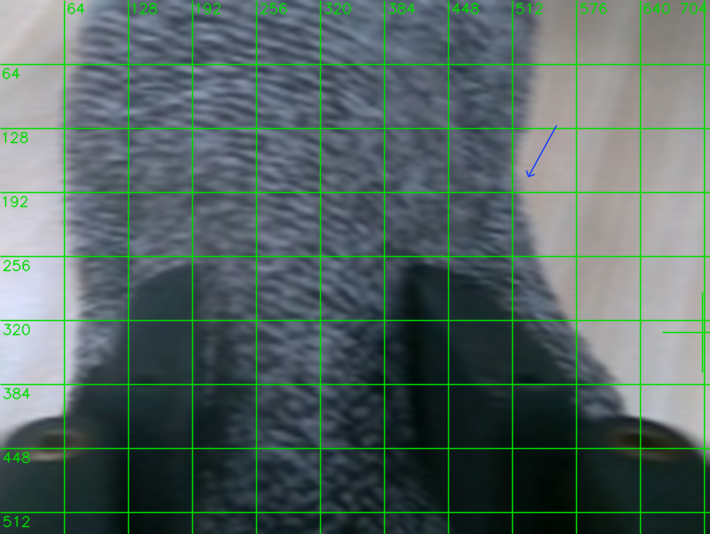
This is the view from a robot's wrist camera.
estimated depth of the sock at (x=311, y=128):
10.1 cm.
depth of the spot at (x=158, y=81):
10.8 cm.
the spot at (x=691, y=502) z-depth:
6.6 cm.
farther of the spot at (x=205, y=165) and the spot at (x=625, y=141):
The spot at (x=625, y=141).
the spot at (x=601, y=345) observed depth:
16.6 cm.
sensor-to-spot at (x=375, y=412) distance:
9.3 cm.
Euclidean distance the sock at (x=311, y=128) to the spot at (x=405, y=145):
1.5 cm.
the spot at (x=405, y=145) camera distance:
10.7 cm.
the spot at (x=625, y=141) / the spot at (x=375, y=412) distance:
12.9 cm.
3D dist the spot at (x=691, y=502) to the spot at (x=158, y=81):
8.6 cm.
